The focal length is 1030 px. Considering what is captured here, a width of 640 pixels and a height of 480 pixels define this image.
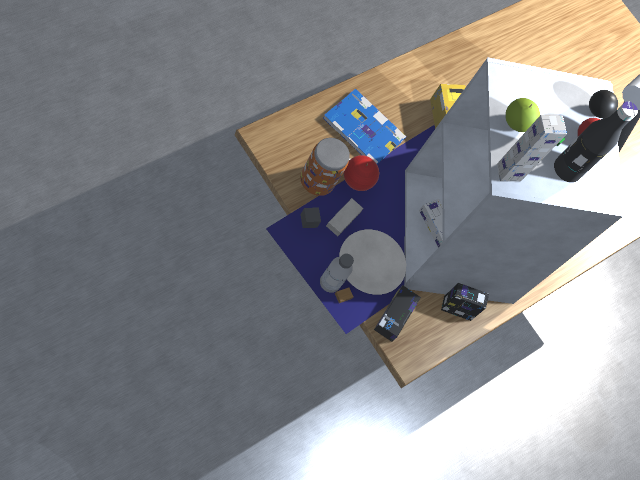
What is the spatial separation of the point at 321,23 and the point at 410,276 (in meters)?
1.464

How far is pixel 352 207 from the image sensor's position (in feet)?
7.854

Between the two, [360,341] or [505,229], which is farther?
[360,341]

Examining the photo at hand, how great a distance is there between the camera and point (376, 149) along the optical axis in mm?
2485

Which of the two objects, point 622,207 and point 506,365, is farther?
point 506,365

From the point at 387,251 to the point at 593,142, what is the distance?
2.158 ft

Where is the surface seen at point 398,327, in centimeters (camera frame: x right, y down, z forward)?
(17.5, 19.5, 228.7)

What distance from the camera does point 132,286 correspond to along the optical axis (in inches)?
118.45

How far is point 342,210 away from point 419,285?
24.8cm

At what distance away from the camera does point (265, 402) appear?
2.974 metres

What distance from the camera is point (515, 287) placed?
2.338m

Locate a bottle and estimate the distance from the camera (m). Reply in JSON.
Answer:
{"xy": [337, 273], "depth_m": 2.231}

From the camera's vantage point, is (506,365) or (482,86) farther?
(506,365)

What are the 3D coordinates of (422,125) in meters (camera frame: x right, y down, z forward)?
(0.256, -0.286, 2.567)

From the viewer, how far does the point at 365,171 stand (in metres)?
2.381

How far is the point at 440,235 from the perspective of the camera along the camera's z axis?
2.400 metres

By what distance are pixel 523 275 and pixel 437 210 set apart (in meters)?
0.273

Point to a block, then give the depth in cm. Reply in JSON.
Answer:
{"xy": [344, 217], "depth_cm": 237.8}

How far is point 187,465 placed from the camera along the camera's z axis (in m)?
2.845
